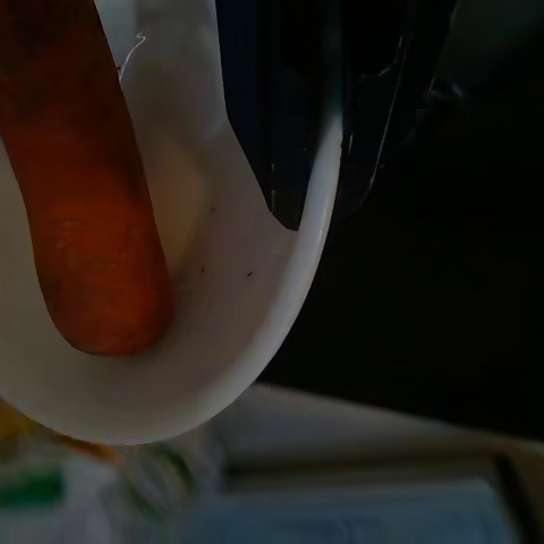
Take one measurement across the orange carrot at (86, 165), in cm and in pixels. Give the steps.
Actual size: about 2.9 cm
Opposite edges: (18, 185), (139, 150)
Apparent size = sqrt((139 - 18)^2 + (185 - 150)^2) = 126 px
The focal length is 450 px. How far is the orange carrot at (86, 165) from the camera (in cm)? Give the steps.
Depth = focal length * actual size / apparent size = 450 * 2.9 / 126 = 10.4 cm
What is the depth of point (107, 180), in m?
0.108
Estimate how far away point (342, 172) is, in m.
0.074
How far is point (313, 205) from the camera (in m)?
0.075
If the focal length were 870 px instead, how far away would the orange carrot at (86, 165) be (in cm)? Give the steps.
Depth = focal length * actual size / apparent size = 870 * 2.9 / 126 = 20.0 cm
